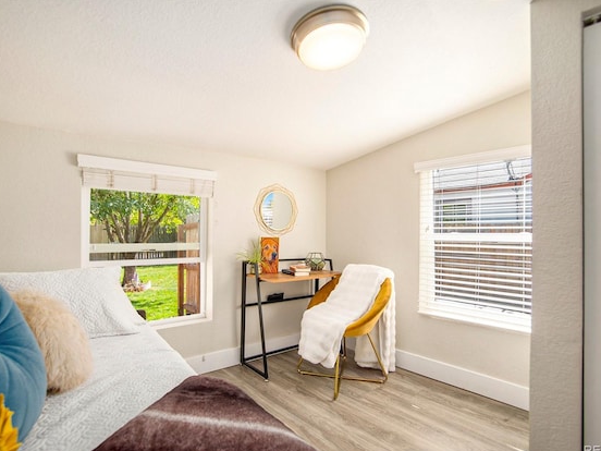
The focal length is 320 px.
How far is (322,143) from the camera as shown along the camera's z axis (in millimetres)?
3072

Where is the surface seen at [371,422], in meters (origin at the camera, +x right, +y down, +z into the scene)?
(0.49, 1.34, 2.15)

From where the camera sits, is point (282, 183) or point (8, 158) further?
point (282, 183)

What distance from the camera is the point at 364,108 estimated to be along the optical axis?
2.45 metres

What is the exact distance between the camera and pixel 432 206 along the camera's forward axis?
9.77 feet

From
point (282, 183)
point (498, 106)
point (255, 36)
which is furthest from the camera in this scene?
point (282, 183)

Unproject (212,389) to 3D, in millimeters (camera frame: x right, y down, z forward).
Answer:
(-308, 578, 1124)

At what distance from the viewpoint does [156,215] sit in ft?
9.31

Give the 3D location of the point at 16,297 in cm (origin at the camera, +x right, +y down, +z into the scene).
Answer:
(-111, 28, 126)

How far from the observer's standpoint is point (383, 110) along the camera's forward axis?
251 cm

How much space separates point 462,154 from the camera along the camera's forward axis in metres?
2.75

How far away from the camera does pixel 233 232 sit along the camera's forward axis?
10.4 feet

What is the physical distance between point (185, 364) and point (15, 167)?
6.14ft

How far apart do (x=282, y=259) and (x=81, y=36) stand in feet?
8.15

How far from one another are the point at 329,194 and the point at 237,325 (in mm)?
1850

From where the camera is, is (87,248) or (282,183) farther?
(282,183)

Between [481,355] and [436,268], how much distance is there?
0.80 m

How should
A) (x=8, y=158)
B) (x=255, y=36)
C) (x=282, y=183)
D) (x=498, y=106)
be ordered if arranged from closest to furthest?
(x=255, y=36) → (x=8, y=158) → (x=498, y=106) → (x=282, y=183)

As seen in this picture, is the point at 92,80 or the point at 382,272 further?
the point at 382,272

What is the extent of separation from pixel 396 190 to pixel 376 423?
2055 millimetres

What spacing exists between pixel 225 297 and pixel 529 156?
112 inches

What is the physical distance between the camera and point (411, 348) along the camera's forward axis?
3048mm

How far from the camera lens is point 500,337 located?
98.2 inches
